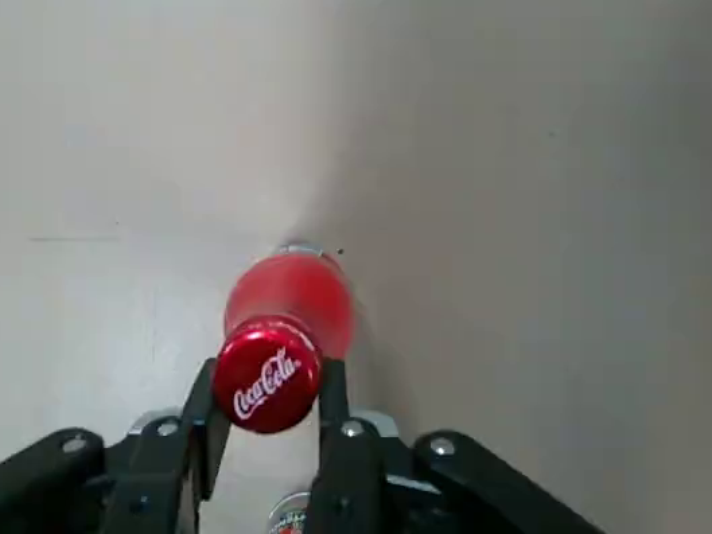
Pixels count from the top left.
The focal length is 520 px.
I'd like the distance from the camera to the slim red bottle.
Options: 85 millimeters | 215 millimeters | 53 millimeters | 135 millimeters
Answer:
135 millimeters
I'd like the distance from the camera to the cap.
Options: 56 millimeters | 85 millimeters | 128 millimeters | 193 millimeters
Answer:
128 millimeters
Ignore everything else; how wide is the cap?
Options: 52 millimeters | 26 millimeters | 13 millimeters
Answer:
26 millimeters
